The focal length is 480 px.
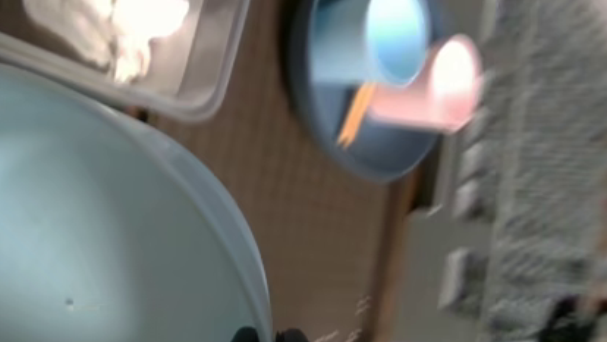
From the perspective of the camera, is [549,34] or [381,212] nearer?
[381,212]

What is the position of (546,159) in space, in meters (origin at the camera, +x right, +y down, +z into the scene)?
(0.319, -0.015, 0.657)

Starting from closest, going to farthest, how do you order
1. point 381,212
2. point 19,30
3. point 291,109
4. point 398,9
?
point 19,30
point 398,9
point 291,109
point 381,212

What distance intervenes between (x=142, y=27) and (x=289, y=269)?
0.23 m

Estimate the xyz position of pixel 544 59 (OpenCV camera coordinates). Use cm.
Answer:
(30.2, -14.0, 62.8)

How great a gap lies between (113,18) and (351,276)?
323 millimetres

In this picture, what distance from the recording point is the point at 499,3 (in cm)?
53.4

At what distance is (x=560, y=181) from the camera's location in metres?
0.70

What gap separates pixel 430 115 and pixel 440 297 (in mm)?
202

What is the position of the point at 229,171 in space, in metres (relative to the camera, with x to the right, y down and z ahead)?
(-0.057, 0.000, 0.362)

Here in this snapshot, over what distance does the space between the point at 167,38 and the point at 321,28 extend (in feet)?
0.44

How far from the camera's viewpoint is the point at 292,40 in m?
0.38

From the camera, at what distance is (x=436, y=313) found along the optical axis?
502 mm

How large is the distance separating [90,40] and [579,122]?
0.71 meters

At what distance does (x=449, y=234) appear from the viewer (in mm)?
511

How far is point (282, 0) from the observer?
394mm

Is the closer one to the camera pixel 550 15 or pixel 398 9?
pixel 398 9

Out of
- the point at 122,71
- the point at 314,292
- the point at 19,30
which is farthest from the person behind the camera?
the point at 314,292

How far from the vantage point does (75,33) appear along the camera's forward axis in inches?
10.24

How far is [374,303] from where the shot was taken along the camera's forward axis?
1.625 ft

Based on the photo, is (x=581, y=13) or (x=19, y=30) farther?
(x=581, y=13)

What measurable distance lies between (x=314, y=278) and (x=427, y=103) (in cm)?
18.3

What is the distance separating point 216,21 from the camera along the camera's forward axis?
10.00 inches
